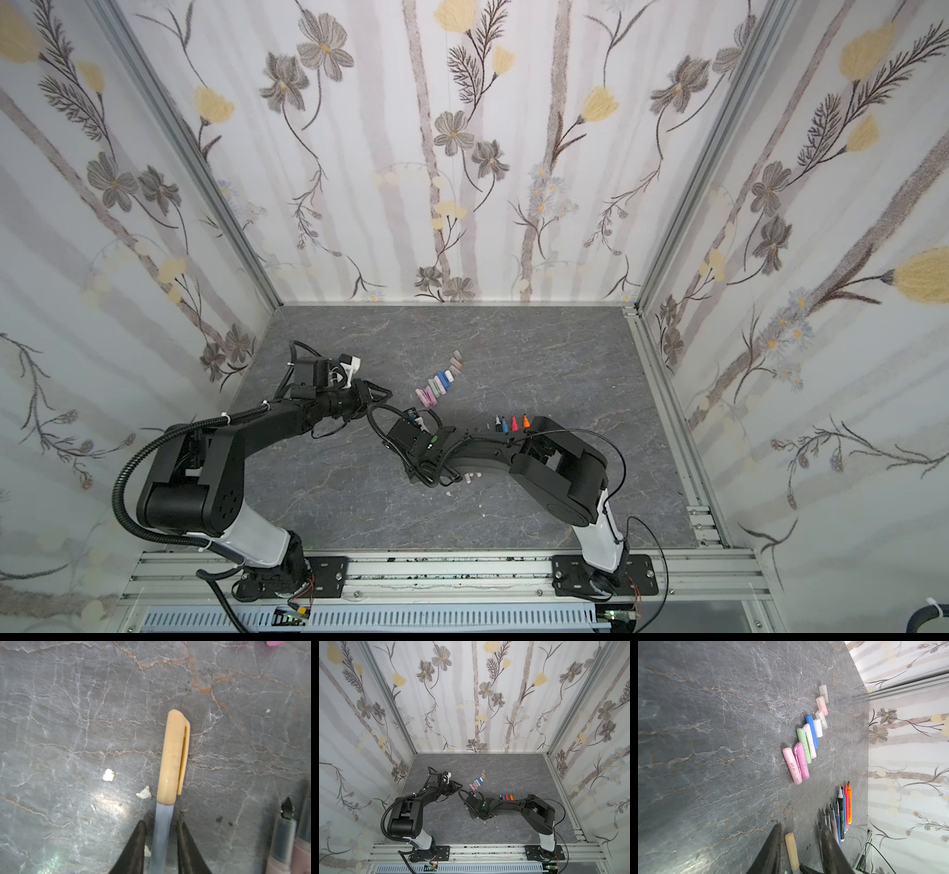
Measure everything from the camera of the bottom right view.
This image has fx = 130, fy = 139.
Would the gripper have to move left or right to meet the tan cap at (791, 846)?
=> left
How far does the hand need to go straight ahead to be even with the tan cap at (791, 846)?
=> approximately 1.9in
